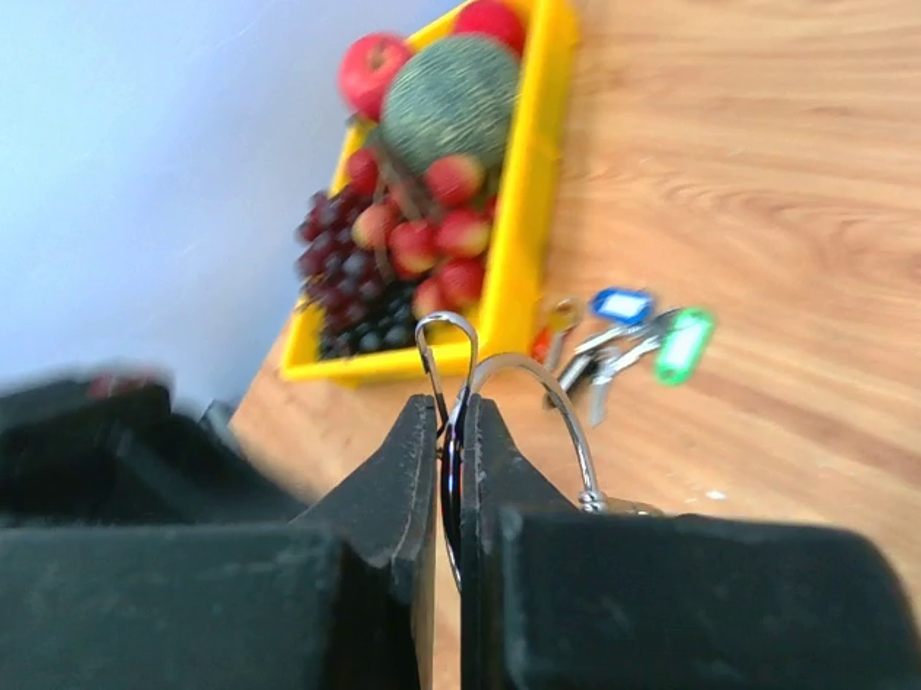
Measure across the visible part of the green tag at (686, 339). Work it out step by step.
True size: about 5.0 cm
Endpoints: (665, 383), (702, 308)
Size in pixels = sqrt((702 - 665)^2 + (383 - 308)^2) = 84 px
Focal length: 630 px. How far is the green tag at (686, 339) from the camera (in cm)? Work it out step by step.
Depth = focal length * true size / size in pixels = 630 * 5.0 / 84 = 37.5 cm
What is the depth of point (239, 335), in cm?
74.7
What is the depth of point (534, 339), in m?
0.451
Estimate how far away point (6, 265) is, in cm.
59.5
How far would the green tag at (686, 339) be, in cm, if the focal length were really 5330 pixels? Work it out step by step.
Depth = focal length * true size / size in pixels = 5330 * 5.0 / 84 = 317.3 cm
